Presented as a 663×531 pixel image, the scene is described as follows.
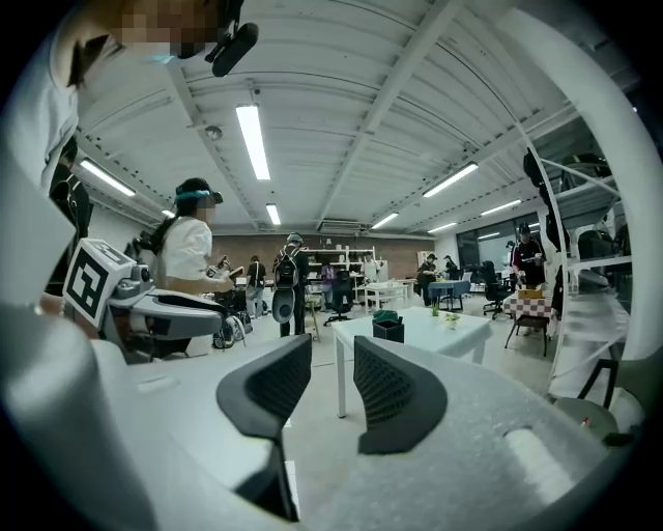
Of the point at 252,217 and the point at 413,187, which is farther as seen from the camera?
the point at 252,217

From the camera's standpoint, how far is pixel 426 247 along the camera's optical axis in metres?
5.06

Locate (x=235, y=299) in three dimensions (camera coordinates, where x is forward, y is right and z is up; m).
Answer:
(3.751, -2.538, -1.026)

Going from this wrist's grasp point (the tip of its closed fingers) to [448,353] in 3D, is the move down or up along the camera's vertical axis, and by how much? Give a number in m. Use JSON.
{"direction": "down", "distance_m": 0.328}

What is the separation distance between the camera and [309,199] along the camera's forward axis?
3546mm

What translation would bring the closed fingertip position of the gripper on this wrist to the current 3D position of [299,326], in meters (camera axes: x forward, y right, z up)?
(1.919, -0.416, -0.839)

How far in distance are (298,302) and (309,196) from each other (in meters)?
2.46

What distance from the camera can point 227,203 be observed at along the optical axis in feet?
10.95

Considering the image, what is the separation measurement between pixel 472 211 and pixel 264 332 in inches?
247.59

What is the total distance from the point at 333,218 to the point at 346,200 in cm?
112.9

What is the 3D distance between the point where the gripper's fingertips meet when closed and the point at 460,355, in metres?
0.80

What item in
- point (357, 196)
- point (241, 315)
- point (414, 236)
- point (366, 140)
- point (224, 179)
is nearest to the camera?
point (366, 140)

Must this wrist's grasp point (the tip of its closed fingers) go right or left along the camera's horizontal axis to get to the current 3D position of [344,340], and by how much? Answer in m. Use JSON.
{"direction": "right", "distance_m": 0.078}

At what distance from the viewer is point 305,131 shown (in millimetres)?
1660

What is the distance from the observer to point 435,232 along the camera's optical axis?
4848mm

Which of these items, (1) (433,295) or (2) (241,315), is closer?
(2) (241,315)

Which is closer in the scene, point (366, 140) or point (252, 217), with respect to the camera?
point (366, 140)

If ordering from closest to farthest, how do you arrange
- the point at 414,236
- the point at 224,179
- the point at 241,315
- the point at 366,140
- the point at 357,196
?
the point at 366,140
the point at 224,179
the point at 241,315
the point at 357,196
the point at 414,236

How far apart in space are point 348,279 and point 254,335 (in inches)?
82.29

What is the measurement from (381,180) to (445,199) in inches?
78.25

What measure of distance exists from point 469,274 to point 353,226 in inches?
166.13

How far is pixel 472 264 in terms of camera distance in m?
4.13

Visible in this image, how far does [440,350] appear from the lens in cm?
50.4

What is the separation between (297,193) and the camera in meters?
3.25

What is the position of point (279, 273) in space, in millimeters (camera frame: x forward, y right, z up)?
(1904, -648, -157)

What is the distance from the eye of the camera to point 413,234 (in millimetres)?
4937

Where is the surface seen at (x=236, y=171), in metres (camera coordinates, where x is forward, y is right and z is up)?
(2.286, -1.645, 1.556)
